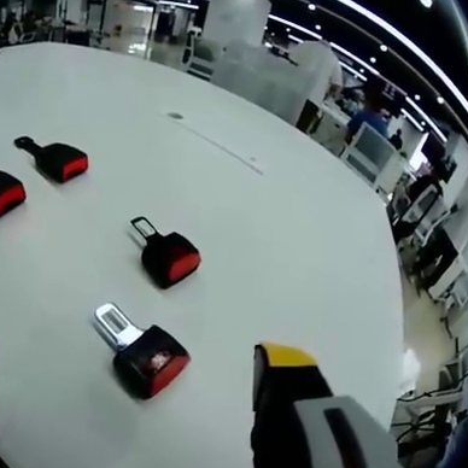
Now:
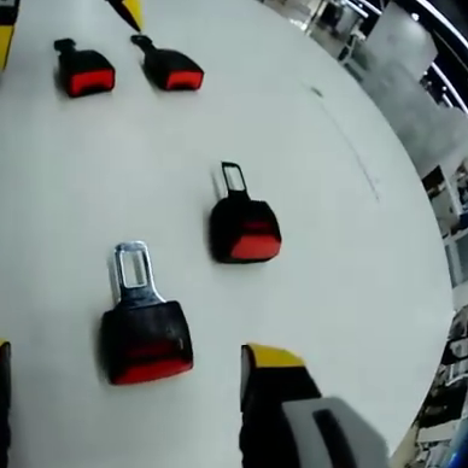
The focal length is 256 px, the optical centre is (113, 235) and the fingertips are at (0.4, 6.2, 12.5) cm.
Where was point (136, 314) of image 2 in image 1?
[134, 345]
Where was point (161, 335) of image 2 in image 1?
[159, 350]
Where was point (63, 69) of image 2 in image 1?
out of view
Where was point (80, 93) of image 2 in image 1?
[2, 212]
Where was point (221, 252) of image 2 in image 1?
[163, 281]
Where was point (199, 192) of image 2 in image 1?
[125, 249]
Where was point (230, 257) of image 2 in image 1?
[171, 281]
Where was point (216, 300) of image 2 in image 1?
[178, 313]
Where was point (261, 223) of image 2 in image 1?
[179, 248]
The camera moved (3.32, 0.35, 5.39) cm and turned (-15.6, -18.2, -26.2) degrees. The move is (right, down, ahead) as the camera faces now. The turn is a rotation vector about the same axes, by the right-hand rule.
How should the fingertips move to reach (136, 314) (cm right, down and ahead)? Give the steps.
Same point in image 1: (134, 345)
Lens distortion: too large to triangulate
Depth by eye ≈ 13.8 cm
Right of the camera ≈ 1.3 cm
Down from the camera ≈ 4.4 cm
Offset = (right, down, depth) − fingertips = (1.3, 4.4, 13.8) − (0.4, 6.2, 12.5) = (0.9, -1.8, 1.3) cm
Between the fingers? maybe
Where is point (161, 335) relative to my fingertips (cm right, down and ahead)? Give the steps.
Same point in image 1: (159, 350)
Lens distortion: too large to triangulate
Depth by eye ≈ 13.1 cm
Right of the camera ≈ 2.6 cm
Down from the camera ≈ 5.5 cm
Offset = (right, down, depth) − fingertips = (2.6, 5.5, 13.1) − (0.4, 6.2, 12.5) = (2.2, -0.7, 0.6) cm
Between the fingers? maybe
